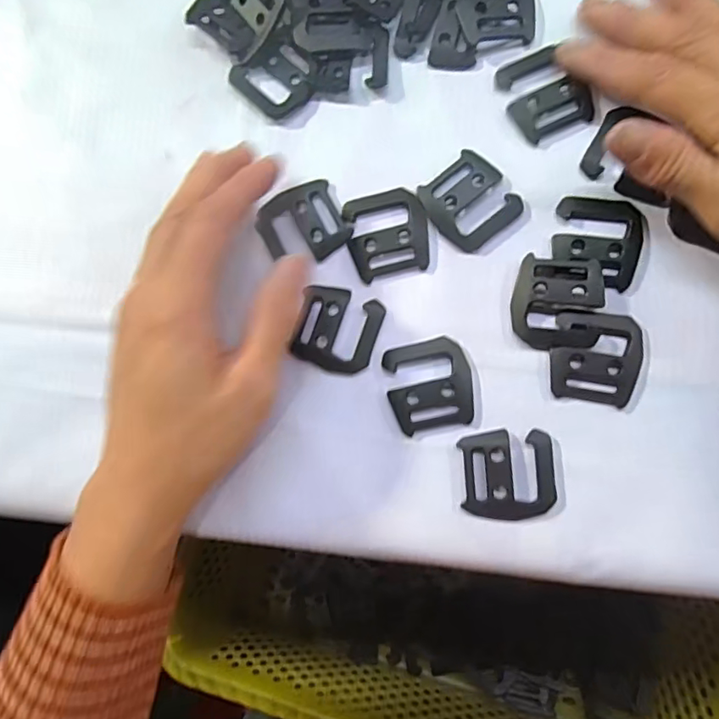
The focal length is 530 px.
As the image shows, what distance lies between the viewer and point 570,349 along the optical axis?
226 mm

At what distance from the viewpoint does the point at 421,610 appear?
0.39 m

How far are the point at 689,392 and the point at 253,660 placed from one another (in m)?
0.32

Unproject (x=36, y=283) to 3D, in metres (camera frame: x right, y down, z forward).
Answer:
(-0.160, -0.038, 0.263)

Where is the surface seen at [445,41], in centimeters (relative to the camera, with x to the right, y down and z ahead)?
(3.9, -14.6, 24.3)

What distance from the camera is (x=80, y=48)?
0.905 feet

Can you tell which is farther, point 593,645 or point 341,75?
point 593,645

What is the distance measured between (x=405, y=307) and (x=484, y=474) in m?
0.08

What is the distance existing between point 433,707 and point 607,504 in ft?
0.75

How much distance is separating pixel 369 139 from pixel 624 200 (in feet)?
0.39

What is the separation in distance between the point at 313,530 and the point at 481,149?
0.19 metres

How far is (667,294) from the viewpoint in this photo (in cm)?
22.7

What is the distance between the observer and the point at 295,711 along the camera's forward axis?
32.4 cm

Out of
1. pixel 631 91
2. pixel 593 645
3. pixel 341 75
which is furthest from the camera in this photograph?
pixel 593 645

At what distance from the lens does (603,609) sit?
1.267ft

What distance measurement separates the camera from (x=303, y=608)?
16.32 inches

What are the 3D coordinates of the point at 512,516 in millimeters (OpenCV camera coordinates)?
(65, 66, 224)

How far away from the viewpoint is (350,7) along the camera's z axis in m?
0.24

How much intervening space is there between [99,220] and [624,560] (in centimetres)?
28.6

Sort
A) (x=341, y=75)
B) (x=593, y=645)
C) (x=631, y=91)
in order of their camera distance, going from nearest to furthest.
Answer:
(x=631, y=91) → (x=341, y=75) → (x=593, y=645)

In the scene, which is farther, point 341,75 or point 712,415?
point 341,75

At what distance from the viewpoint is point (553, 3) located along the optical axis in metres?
0.24
